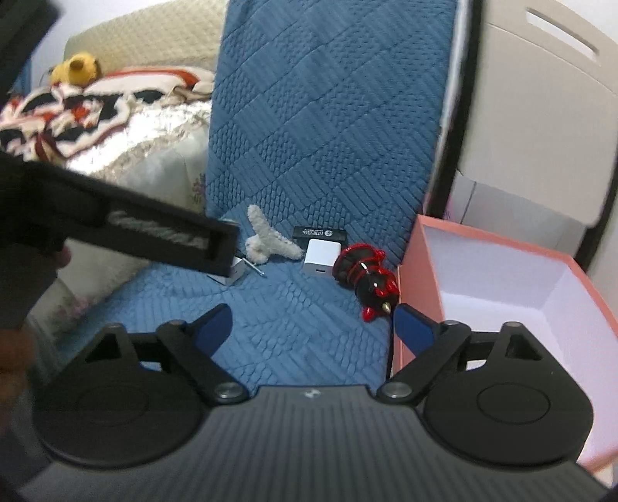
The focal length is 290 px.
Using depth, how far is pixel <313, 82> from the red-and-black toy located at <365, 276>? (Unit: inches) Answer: 11.3 inches.
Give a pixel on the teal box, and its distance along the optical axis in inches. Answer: Not in this picture.
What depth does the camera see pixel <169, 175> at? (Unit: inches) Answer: 16.6 inches.
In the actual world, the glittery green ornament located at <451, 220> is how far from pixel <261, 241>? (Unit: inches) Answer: No glittery green ornament in view.
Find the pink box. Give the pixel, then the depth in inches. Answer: <502, 294>, 14.9 inches
